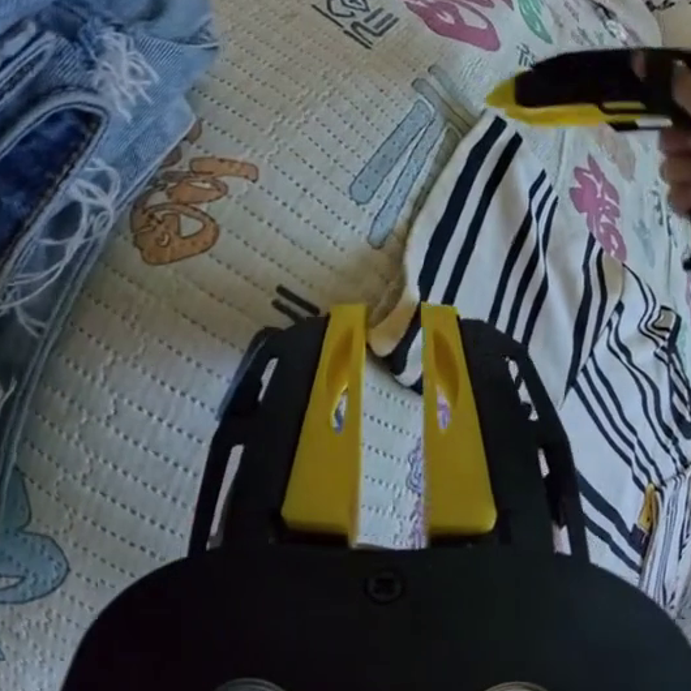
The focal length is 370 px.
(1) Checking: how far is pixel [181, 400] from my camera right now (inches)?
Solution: 6.8
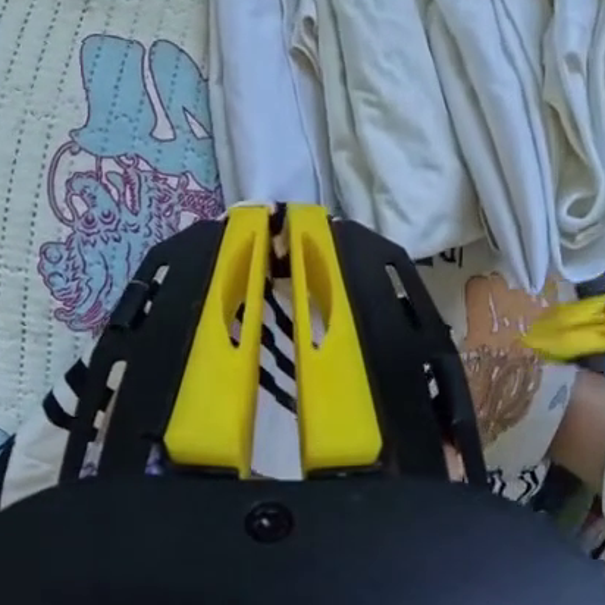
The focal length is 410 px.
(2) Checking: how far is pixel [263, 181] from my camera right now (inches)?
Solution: 7.8
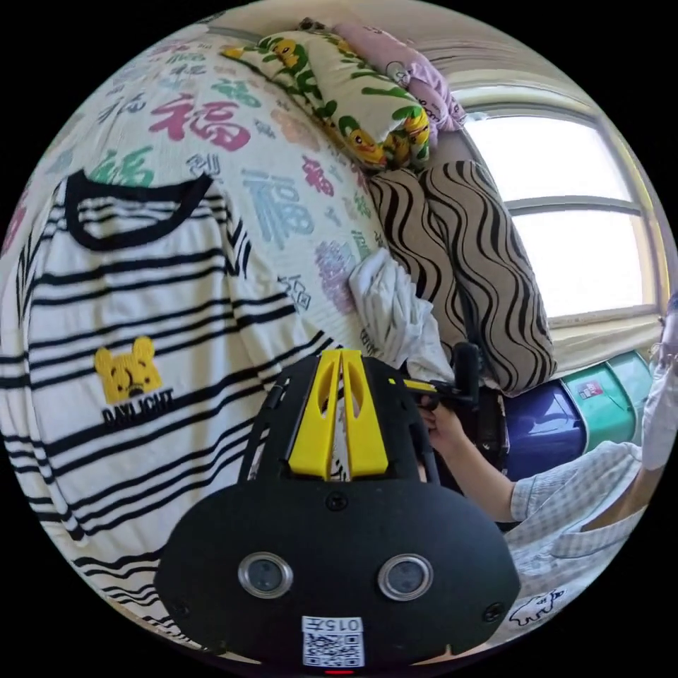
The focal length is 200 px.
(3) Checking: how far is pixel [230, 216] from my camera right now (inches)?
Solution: 9.4
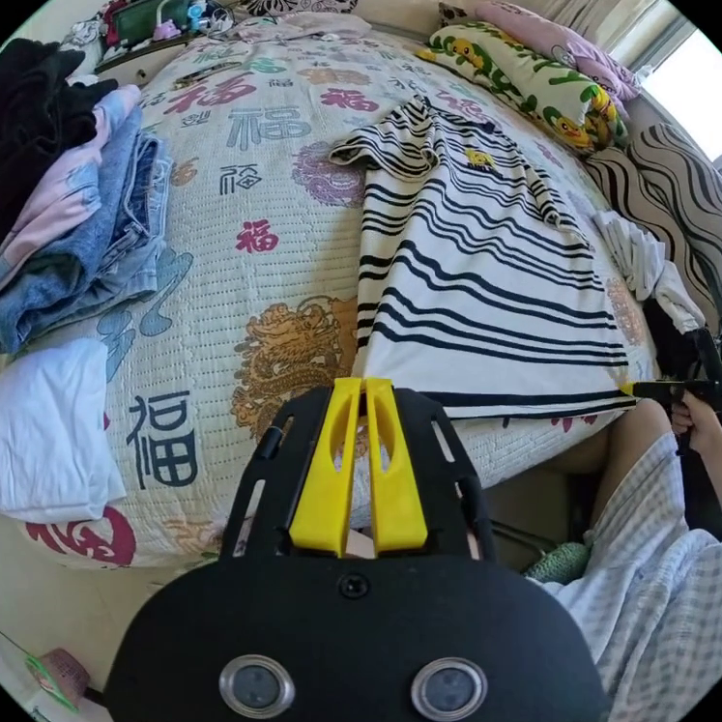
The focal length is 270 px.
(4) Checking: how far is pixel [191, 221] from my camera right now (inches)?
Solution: 12.6
